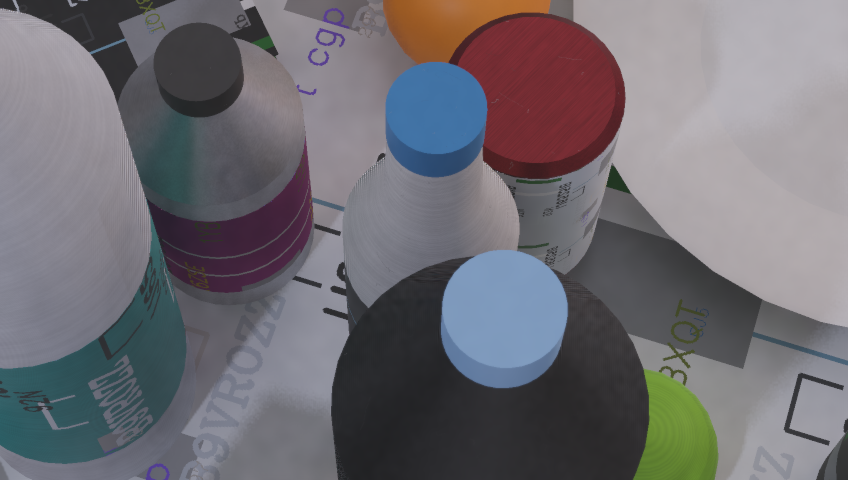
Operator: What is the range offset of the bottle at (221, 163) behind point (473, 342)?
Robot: 22.6 cm
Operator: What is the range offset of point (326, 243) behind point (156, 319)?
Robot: 13.6 cm
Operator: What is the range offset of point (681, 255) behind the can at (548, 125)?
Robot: 11.4 cm
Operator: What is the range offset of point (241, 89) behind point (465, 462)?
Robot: 17.8 cm
